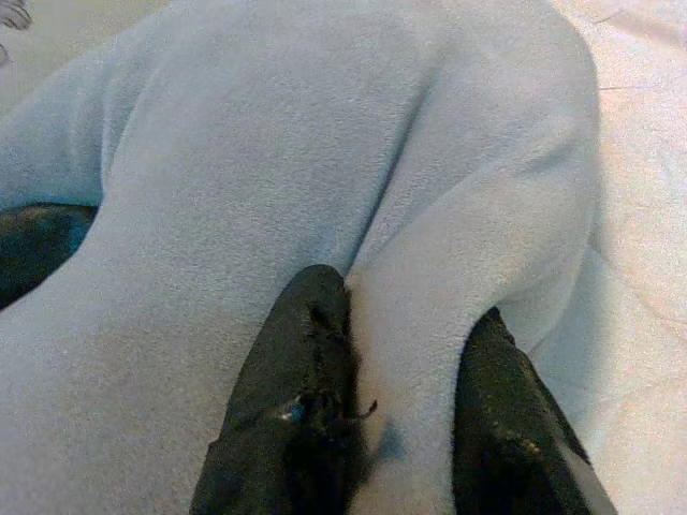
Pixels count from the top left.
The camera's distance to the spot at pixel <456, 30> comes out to 12.3 cm.
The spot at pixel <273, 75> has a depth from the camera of 11.1 cm.
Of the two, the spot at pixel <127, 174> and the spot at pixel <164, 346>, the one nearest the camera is the spot at pixel <164, 346>.
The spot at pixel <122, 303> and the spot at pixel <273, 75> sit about 6.6 cm from each other.
